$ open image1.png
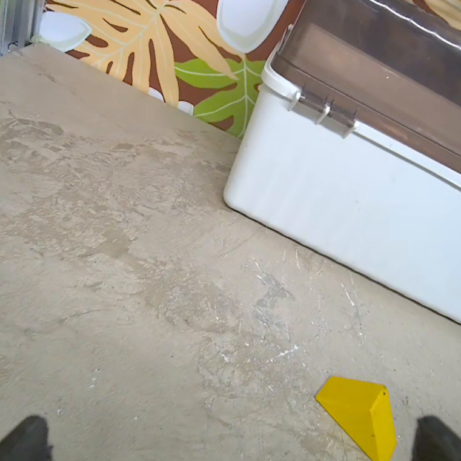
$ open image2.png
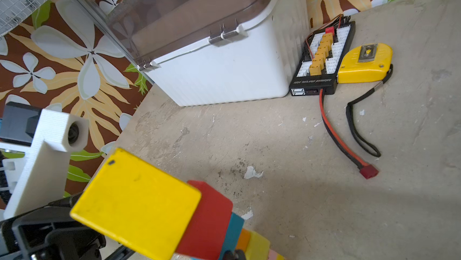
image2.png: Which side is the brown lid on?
Left.
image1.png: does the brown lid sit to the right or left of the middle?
Right.
